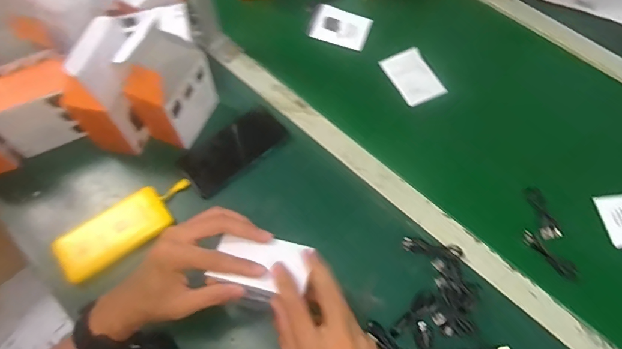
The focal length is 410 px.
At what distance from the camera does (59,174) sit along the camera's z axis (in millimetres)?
572

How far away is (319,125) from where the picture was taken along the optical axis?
618 mm

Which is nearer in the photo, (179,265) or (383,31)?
(179,265)

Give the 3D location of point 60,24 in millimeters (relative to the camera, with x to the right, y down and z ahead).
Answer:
(-364, -218, 591)

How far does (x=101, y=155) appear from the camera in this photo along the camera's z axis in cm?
58.4

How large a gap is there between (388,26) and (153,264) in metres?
0.62

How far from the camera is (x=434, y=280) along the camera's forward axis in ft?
1.69

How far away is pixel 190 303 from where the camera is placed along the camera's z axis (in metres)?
0.38

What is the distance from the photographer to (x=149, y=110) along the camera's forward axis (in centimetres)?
52.3

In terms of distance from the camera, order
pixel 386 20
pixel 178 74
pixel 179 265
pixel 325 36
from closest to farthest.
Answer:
1. pixel 179 265
2. pixel 178 74
3. pixel 325 36
4. pixel 386 20

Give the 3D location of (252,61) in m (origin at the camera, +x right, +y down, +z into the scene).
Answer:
(-0.099, -0.192, 0.689)

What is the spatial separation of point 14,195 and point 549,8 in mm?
918

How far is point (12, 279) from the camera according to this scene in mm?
1047

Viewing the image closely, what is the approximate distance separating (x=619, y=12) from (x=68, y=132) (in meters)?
0.91

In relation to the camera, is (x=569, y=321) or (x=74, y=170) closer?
(x=569, y=321)

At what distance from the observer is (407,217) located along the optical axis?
0.55 metres

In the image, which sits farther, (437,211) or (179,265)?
(437,211)

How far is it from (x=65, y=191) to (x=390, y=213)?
0.45 meters

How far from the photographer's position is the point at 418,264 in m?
0.52

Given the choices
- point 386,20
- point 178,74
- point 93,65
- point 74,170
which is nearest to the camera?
point 93,65

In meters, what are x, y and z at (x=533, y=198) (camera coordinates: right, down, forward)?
(0.316, 0.034, 0.578)

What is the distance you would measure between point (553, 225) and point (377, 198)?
0.794 feet

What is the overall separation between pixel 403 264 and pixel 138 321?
1.040ft
